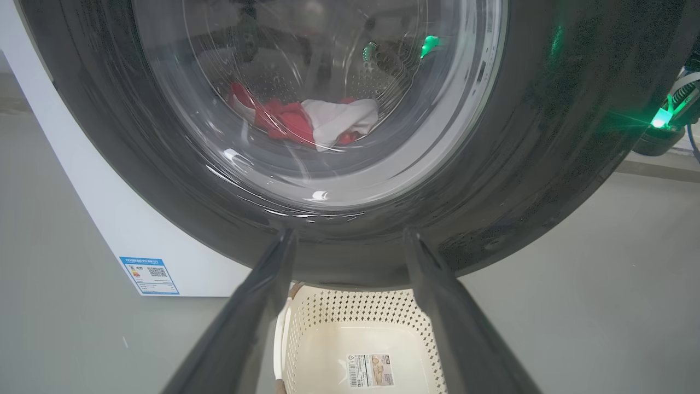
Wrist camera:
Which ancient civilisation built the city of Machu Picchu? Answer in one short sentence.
Machu Picchu was built by the Inca.
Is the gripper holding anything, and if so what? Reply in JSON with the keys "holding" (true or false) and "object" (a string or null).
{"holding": false, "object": null}
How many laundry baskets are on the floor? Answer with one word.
One
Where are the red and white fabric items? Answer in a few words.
Inside the washing machine
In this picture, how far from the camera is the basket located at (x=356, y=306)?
roughly 0.517 meters
